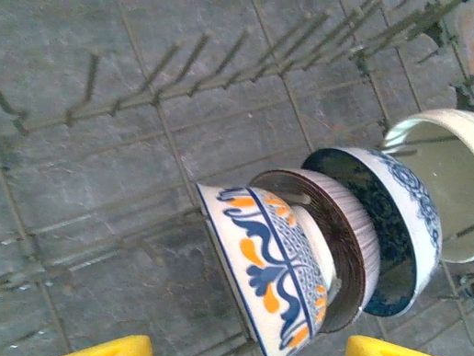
Input: To push the blue-and-white patterned bowl at (396, 225) aside, should the gripper travel along the left or right part of the frame?
Output: right
Input: In a selfie-style mirrored version of this photo, is the tines at (165, 63) on the left side?
Output: no
